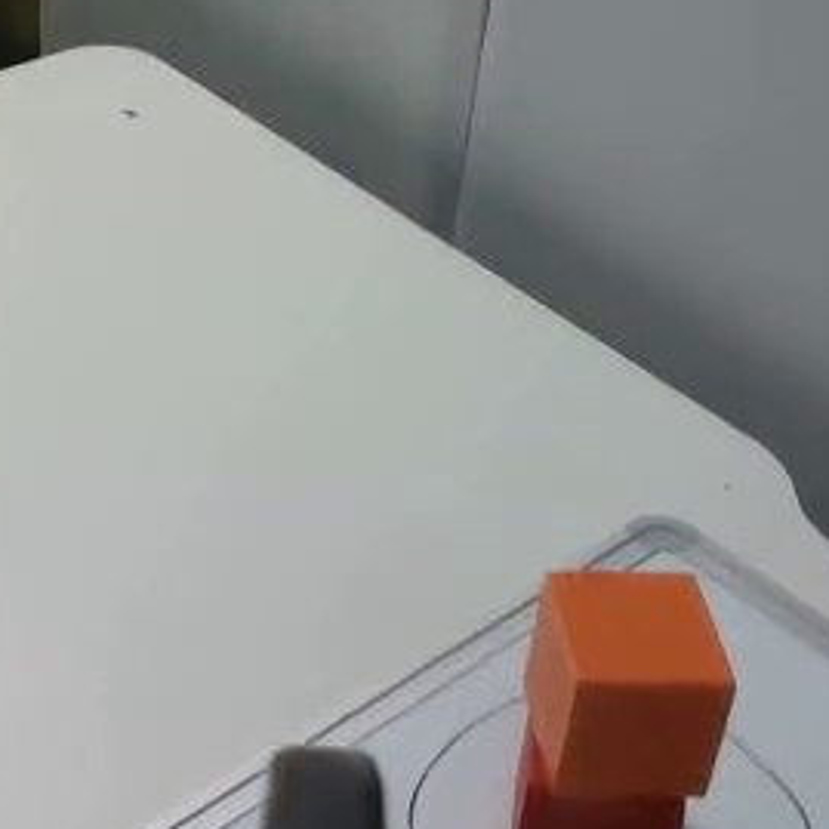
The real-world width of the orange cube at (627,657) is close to 2.6 inches.
